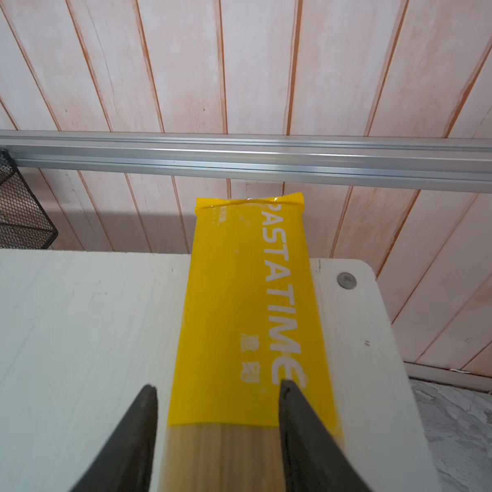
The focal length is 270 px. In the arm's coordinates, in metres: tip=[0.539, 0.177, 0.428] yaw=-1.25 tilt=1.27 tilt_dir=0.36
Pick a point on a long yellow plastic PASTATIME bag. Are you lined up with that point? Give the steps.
Long yellow plastic PASTATIME bag: pixel (244, 298)
Spot straight below the gripper: (219, 426)
Error right in the image ≈ 0.015 m
Error up in the image ≈ 0.058 m
Image right, in the arm's axes = (cos(yaw), sin(yaw)) = (cos(-1.25), sin(-1.25)) = (0.315, -0.949)
Image up, in the arm's axes = (-sin(yaw), cos(yaw)) = (0.949, 0.315)
Move = error right × image right + error up × image up = 0.015 × (0.315, -0.949) + 0.058 × (0.949, 0.315) = (0.060, 0.004) m
New position = tip + move = (0.539, 0.177) + (0.060, 0.004) = (0.599, 0.181) m
Length of the move = √(0.060² + 0.004²) = 0.060 m
Lined up (within 0.02 m)? 0.060 ≥ 0.02, so no
